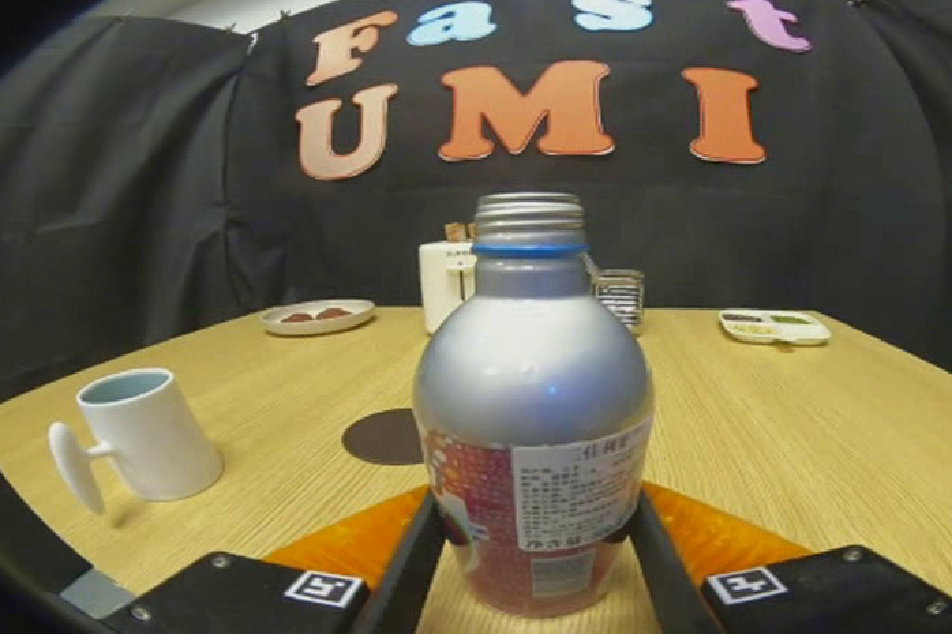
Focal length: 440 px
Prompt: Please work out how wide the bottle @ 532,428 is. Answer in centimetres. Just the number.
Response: 6.2

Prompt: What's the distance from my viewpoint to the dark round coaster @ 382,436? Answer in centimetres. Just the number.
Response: 33.8

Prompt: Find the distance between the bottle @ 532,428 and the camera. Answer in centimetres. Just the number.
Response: 9.7

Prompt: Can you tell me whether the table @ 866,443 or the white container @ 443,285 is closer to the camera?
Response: table

